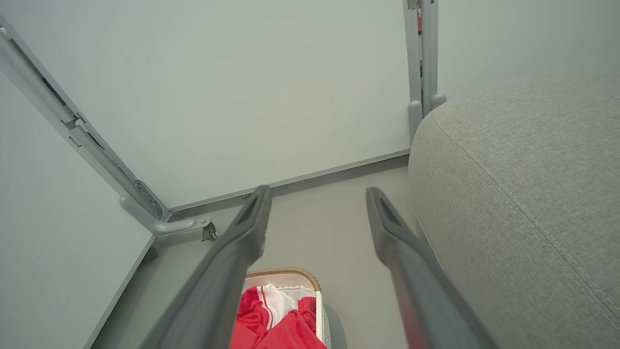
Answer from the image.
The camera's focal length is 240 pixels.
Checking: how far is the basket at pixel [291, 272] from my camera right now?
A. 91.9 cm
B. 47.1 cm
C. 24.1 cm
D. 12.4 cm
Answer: B
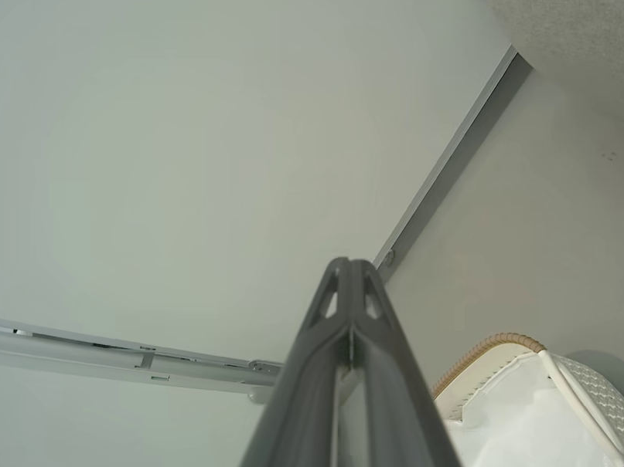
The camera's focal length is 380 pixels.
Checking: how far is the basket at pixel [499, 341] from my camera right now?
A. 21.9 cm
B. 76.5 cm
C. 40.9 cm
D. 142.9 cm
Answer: C
